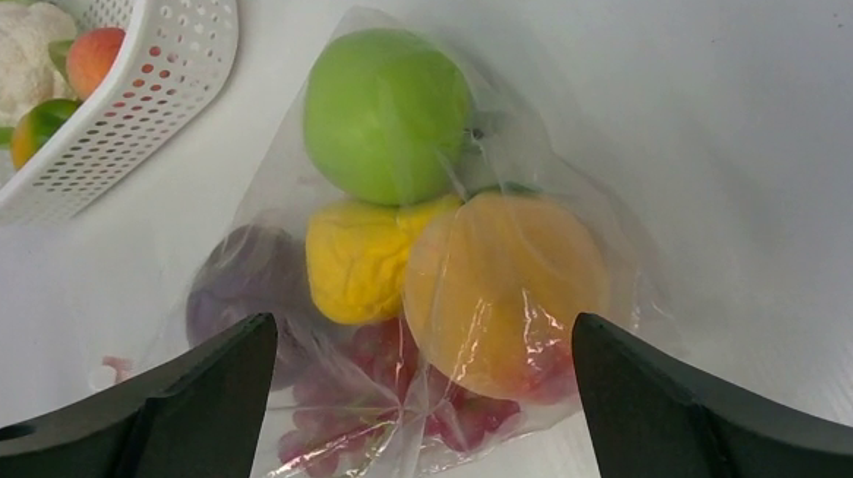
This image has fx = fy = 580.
How far off are the gripper fingertips from the peach at (92, 53)?
roughly 365mm

After a 60mm push forward along its pointing axis, is the end effector still shy of the green apple at (385, 114)? True or false?
true

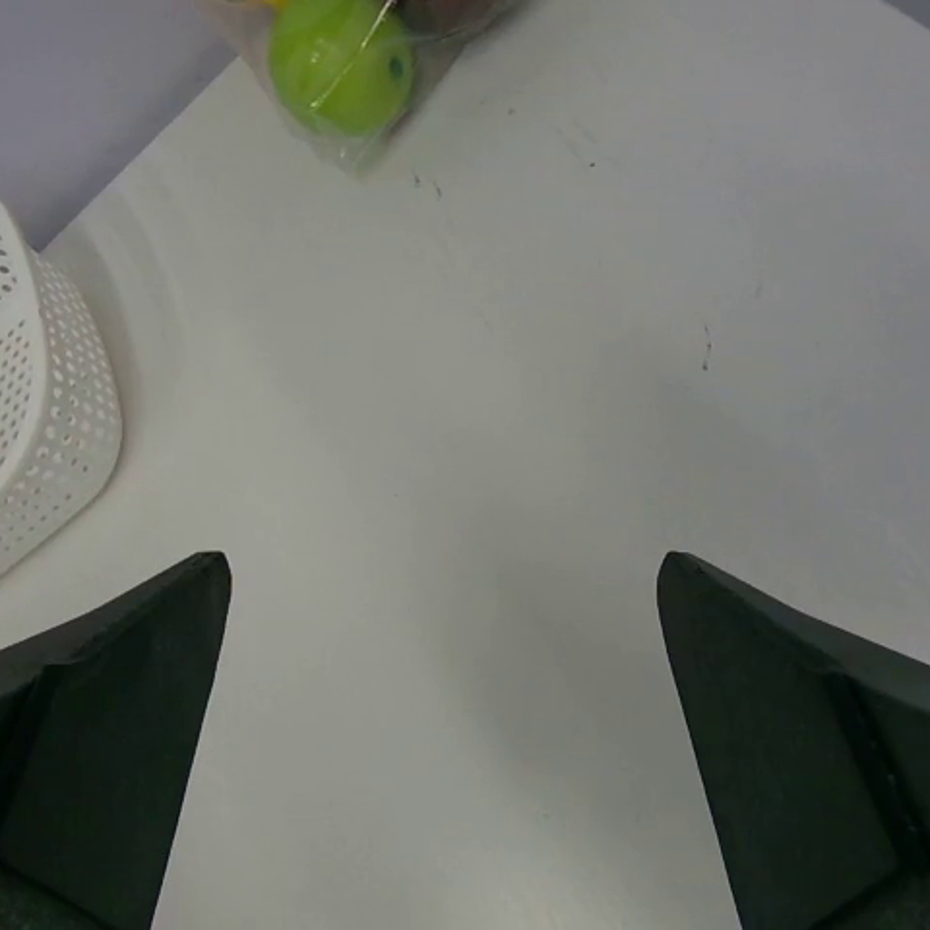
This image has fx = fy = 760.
How far off are the gripper fingertips from the green apple at (340, 53)?
roughly 364mm

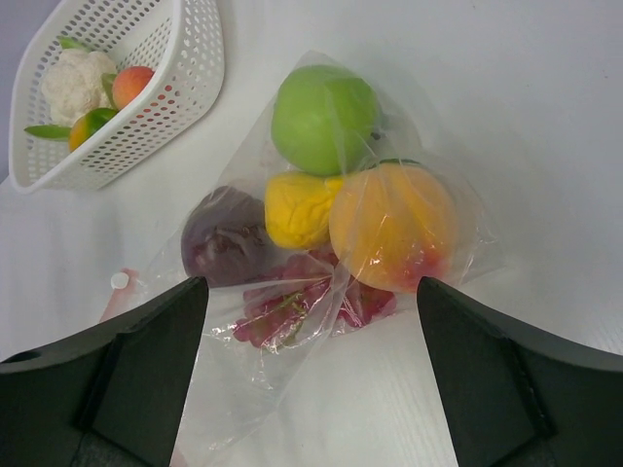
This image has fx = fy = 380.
How far off are the gripper fingertips from the mango at (392, 219)?
roughly 80mm

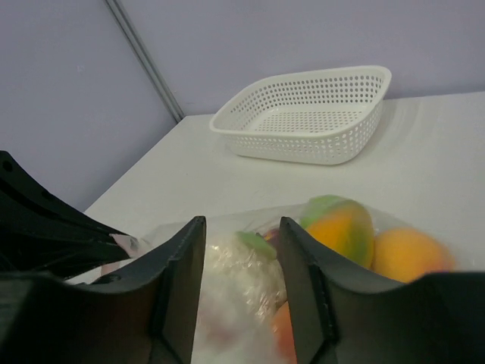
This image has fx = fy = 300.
How far off are the gripper fingertips from the mango at (406, 254)?
roughly 212mm

